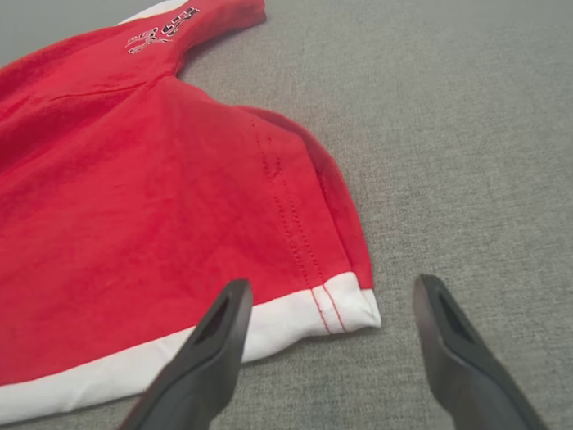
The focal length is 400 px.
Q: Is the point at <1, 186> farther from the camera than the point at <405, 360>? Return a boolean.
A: true
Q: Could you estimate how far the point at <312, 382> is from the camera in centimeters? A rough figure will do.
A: 12
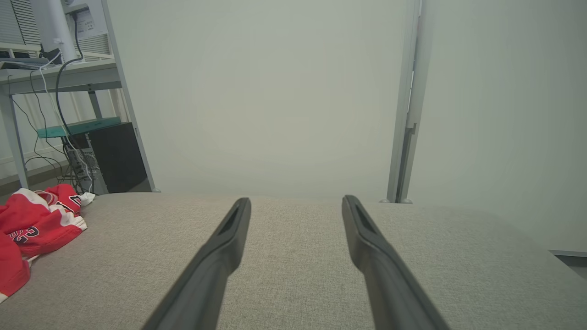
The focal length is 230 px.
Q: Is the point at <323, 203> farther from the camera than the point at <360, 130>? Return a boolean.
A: false
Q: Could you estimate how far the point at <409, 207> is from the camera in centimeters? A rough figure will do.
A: 46
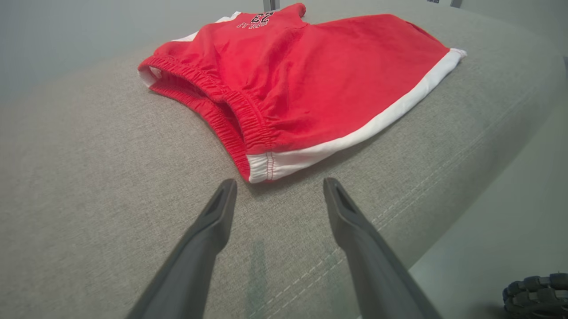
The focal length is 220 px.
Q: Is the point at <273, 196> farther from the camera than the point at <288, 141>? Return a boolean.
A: true
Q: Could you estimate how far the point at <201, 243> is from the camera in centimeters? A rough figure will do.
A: 7
